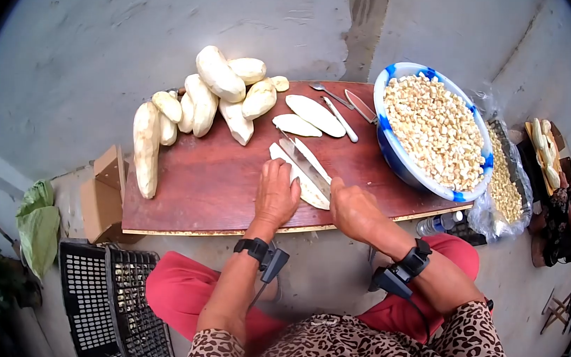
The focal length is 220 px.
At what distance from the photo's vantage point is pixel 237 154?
1.624 ft

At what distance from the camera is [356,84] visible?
568 mm

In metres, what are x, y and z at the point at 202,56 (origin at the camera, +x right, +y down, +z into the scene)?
(-0.179, -0.263, 0.388)

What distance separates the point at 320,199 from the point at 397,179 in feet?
0.679

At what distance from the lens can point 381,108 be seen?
38.6 cm

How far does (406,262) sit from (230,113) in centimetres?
44.8

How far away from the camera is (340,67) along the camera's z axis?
564 millimetres

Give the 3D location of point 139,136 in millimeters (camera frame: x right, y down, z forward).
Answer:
(-326, -95, 395)

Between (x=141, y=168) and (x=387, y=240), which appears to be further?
(x=141, y=168)

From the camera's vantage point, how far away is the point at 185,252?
2.323 ft

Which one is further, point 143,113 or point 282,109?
point 282,109

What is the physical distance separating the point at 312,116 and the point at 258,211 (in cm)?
26.6

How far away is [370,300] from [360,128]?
569mm

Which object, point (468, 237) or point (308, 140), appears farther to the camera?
point (468, 237)

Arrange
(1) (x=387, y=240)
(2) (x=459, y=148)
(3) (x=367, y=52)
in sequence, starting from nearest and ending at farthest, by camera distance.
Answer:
(1) (x=387, y=240), (2) (x=459, y=148), (3) (x=367, y=52)

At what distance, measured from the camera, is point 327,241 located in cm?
70.2

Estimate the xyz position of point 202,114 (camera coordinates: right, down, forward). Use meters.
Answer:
(-0.188, -0.144, 0.446)

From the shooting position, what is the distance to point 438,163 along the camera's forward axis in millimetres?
383

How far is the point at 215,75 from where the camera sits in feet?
1.291

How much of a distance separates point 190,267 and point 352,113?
0.518m

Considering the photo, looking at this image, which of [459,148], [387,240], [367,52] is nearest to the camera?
[387,240]

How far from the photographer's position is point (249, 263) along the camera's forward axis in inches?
13.33

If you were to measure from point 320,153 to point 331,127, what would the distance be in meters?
0.075
